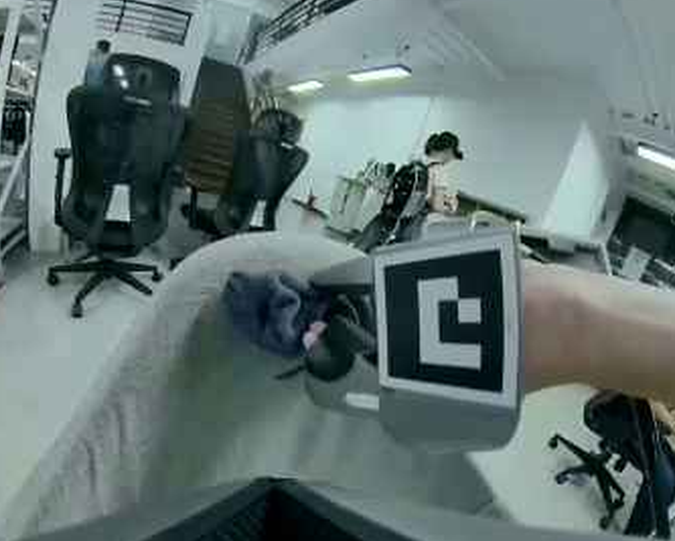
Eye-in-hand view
Question: the camera and the spot at pixel (479, 169) less than 6 metres apart? Return JSON.
Answer: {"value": true}

Question: Work out how far the spot at pixel (234, 132) is from the camera's viewpoint. (in meters) Roughly is fine. Return JSON.
Answer: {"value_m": 4.7}

Question: Where along the depth axis is the spot at pixel (469, 102), counting from the camera? (in meters) Roughly is fine. Return JSON.
Answer: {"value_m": 3.4}

Question: From the spot at pixel (252, 440), how far is the spot at pixel (528, 138)? (in meters) Roughly is fine. Return JSON.
Answer: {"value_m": 3.5}

Question: Straight-line distance, the spot at pixel (268, 229) to the spot at pixel (59, 416)? (in meters) Roughly is fine. Return JSON.
Answer: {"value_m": 1.5}

